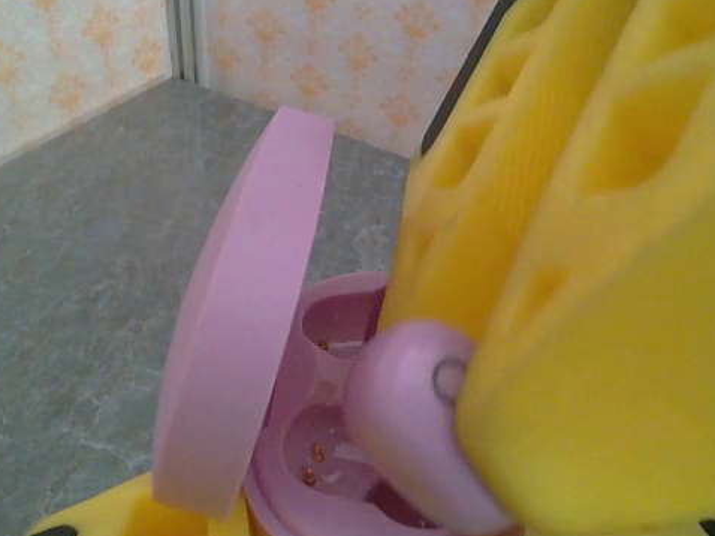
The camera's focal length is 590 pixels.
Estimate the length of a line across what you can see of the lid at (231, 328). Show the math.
Actual size ~ 5.0 cm
Opposite edges: (180, 507), (295, 111)
Size in pixels = sqrt((295 - 180)**2 + (507 - 111)**2) = 412 px
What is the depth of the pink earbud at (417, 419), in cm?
5.5
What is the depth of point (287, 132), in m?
0.076
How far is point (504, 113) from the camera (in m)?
0.071
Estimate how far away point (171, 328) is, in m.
0.507
